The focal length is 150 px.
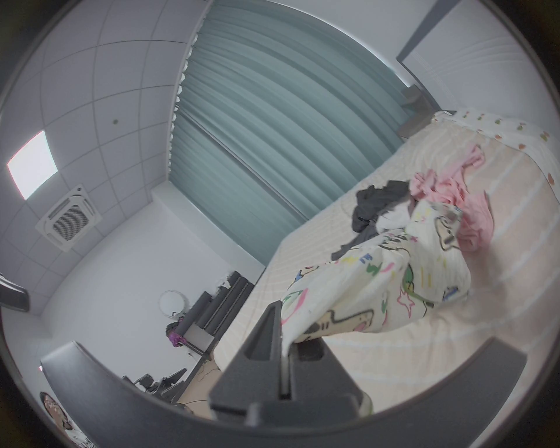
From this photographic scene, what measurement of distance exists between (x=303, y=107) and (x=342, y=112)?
0.358 m

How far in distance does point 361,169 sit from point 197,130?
2143mm

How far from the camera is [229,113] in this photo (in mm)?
1446

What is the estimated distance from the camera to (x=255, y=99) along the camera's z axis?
126.2cm

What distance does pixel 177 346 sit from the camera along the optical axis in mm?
1621

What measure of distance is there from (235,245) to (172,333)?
1.960m

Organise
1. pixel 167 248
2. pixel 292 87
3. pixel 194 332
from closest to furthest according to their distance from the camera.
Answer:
pixel 292 87, pixel 194 332, pixel 167 248

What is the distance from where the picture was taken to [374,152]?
3.770 ft

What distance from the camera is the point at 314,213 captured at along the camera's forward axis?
5.971 feet

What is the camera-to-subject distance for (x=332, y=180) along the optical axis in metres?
1.478

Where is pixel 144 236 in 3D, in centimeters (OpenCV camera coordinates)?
(-268.6, 25.6, 237.3)

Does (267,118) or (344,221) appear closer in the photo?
(344,221)

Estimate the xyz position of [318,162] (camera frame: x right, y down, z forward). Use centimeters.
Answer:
(38.9, -62.0, 142.7)

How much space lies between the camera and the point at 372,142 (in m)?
1.106

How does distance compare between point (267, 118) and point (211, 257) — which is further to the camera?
point (211, 257)

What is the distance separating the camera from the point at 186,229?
268.4cm

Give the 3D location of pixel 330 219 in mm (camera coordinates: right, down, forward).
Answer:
(381, -32, 1096)

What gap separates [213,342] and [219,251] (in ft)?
5.657

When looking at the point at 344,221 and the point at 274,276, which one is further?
the point at 274,276

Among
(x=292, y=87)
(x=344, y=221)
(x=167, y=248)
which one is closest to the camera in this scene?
(x=344, y=221)

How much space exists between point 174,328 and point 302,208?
9.008 ft

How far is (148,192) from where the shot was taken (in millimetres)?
2497

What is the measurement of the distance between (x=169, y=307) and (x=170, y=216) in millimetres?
1780
